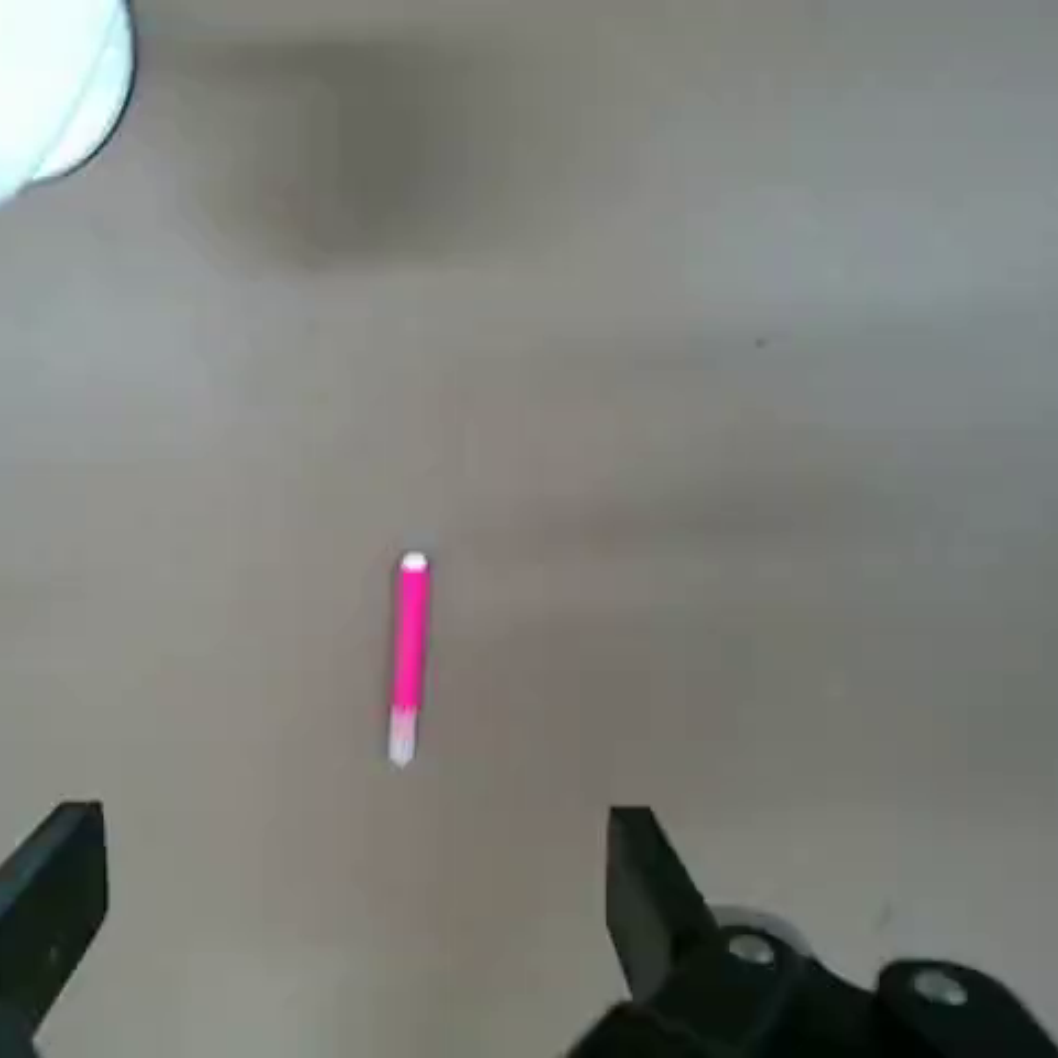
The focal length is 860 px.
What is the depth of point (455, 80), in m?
0.45
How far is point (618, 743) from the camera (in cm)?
54.1
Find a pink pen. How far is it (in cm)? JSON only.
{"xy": [408, 660], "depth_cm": 52.0}
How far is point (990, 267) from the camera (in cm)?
47.6
